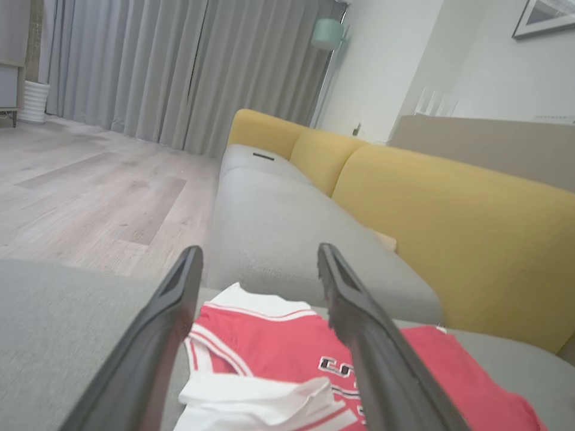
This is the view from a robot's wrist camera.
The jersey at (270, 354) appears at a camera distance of 0.303 metres.
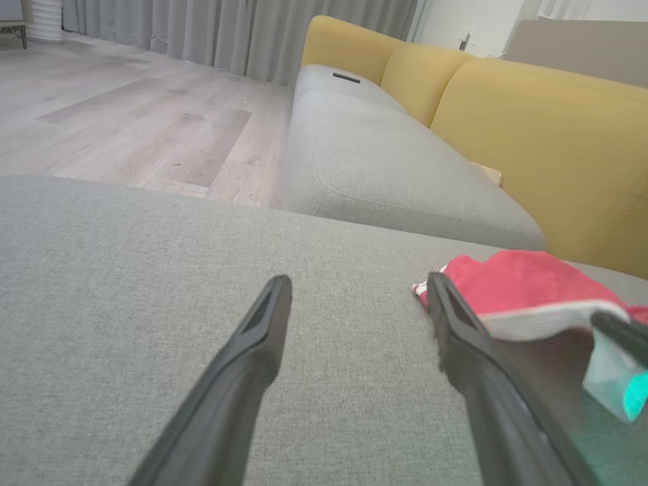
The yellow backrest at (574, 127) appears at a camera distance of 0.763 metres.
